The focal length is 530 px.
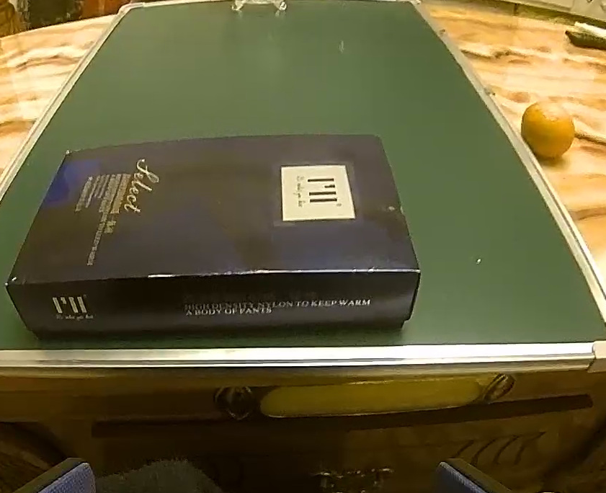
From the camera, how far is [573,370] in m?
0.357

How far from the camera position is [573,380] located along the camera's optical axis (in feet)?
1.265

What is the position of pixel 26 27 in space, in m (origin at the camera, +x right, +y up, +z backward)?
(-1.186, 1.028, -2.033)

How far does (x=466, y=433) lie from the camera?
1.605 feet

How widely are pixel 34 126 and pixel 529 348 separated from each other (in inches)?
23.06

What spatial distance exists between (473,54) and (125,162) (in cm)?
62.0

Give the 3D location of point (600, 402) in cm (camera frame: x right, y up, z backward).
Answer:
(31.9, -15.1, -49.2)

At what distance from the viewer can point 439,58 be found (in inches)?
29.09

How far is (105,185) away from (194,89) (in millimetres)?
298

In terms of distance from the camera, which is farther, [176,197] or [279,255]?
[176,197]

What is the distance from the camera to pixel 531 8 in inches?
81.91

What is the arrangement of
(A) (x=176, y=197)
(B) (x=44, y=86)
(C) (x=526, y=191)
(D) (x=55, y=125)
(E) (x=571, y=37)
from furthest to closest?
(E) (x=571, y=37)
(B) (x=44, y=86)
(D) (x=55, y=125)
(C) (x=526, y=191)
(A) (x=176, y=197)

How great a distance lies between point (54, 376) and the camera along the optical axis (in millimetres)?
341

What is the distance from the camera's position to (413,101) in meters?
0.629

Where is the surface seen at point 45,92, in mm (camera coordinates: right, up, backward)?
(-366, 238, -703)

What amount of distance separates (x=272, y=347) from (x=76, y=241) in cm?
15.2

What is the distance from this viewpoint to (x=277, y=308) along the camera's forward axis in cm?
34.4

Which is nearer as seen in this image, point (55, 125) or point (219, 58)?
point (55, 125)

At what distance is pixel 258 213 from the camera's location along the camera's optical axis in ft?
1.199

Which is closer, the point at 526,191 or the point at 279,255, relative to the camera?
the point at 279,255

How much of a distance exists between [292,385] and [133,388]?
11.4 cm

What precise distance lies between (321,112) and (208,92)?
14.7 centimetres

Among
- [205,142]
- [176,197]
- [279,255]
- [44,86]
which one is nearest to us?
[279,255]
